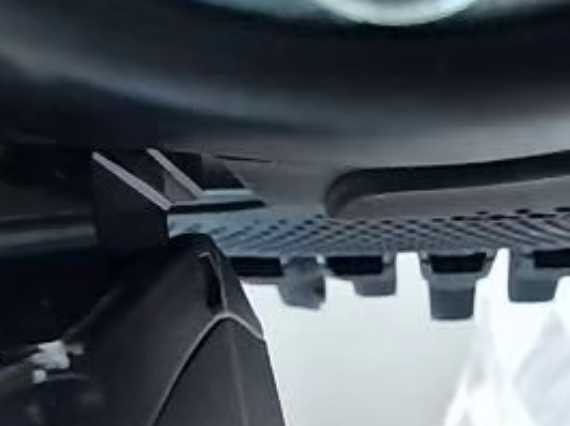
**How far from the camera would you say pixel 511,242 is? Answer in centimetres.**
The camera is 9.9 cm from pixel 511,242.

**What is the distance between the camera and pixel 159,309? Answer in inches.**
That's 2.5 in.

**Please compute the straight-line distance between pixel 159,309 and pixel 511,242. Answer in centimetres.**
6.0 cm

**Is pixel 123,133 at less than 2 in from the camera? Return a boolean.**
false

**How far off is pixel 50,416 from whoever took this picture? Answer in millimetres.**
I'd estimate 52 mm.

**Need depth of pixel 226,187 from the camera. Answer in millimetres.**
About 77 mm.

